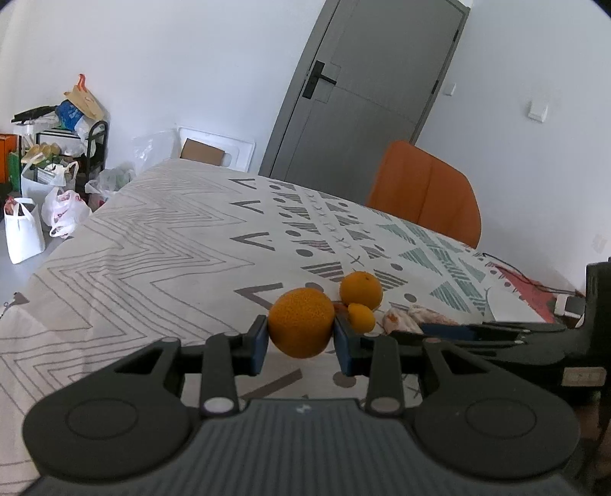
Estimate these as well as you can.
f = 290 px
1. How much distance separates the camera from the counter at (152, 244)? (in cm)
22.3 centimeters
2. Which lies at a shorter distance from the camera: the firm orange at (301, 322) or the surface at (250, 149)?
The firm orange at (301, 322)
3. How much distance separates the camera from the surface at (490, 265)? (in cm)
53.3 centimeters
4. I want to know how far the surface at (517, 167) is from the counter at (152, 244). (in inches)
53.1 inches
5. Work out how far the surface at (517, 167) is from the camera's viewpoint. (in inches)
37.2 inches
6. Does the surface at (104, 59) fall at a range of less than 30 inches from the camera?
No
